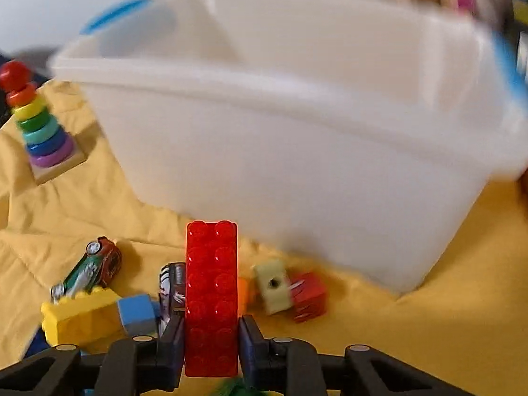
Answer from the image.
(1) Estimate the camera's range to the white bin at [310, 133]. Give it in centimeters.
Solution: Looks like 14.1 cm.
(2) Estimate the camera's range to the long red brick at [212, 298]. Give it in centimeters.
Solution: Looks like 13.8 cm.
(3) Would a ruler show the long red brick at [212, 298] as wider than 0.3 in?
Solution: Yes
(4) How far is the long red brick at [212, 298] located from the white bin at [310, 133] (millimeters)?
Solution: About 80 mm, straight-line.
